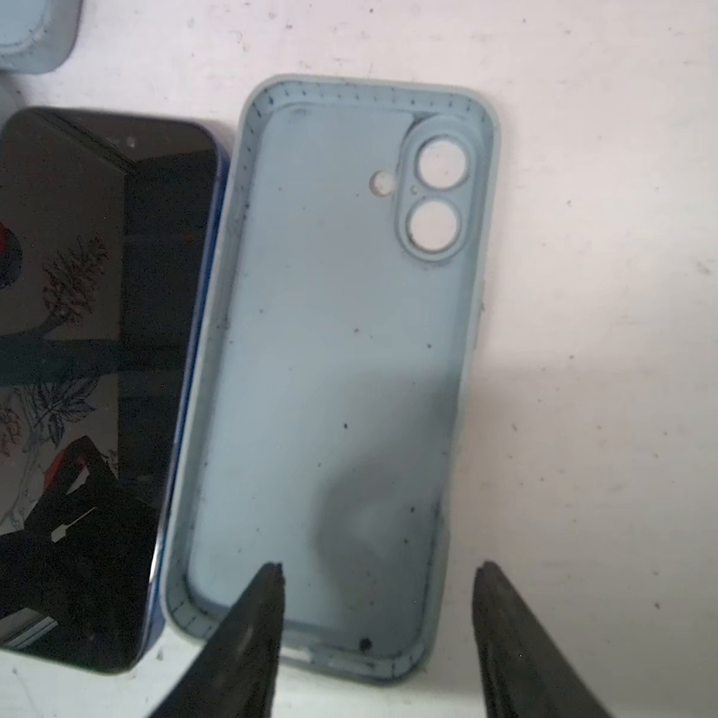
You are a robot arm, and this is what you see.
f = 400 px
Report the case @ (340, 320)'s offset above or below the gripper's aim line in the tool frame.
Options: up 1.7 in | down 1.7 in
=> up 1.7 in
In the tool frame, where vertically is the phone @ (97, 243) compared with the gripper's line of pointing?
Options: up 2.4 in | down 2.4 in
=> up 2.4 in
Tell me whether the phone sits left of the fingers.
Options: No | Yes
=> Yes
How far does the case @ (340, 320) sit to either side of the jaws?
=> Left 0.4 in.
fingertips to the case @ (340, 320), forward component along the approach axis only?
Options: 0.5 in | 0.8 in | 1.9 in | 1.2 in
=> 1.9 in
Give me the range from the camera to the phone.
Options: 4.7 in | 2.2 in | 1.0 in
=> 4.7 in
